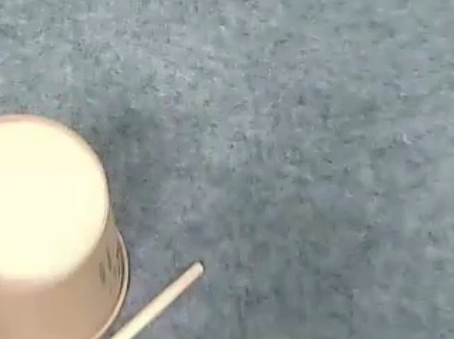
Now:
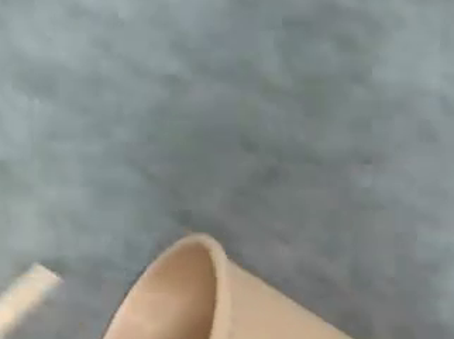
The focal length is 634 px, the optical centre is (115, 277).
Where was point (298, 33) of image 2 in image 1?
[391, 166]
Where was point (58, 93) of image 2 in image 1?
[240, 192]
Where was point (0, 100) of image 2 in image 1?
[203, 194]
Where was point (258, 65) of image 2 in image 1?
[367, 183]
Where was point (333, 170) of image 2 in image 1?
[420, 250]
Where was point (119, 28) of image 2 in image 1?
[278, 158]
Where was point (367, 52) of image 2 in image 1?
[436, 180]
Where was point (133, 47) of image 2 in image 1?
[287, 168]
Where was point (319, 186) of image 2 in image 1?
[411, 259]
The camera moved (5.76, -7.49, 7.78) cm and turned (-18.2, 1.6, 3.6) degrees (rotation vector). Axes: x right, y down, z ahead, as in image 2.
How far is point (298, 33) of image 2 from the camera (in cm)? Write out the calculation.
Same point in image 1: (391, 166)
Lens distortion: small
Without the rotation = (391, 166) rotated by (18.2, -1.6, -3.6) degrees = (387, -78)
Shift in y = -78 - 33 = -111 px
Pixels from centre = -78 - 277 = -355 px
Depth = (focal length * move down - pixels from centre * move ahead) / shift = (634 * (-7.49) - (-355) * 7.78) / (-111) = (-4748.66 - (-2761.9)) / (-111) = -1986.76 / (-111) = 17.9 cm
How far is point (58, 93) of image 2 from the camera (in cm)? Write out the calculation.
Same point in image 1: (240, 192)
Lens distortion: small
Without the rotation = (240, 192) rotated by (18.2, -1.6, -3.6) degrees = (221, -37)
Shift in x = 221 - 58 = 163 px
Pixels from centre = 221 - 115 = 106 px
Depth = (focal length * move right - pixels from centre * move ahead) / shift = (634 * 5.76 - 106 * 7.78) / 163 = (3651.84 - 824.68) / 163 = 2827.16 / 163 = 17.3 cm
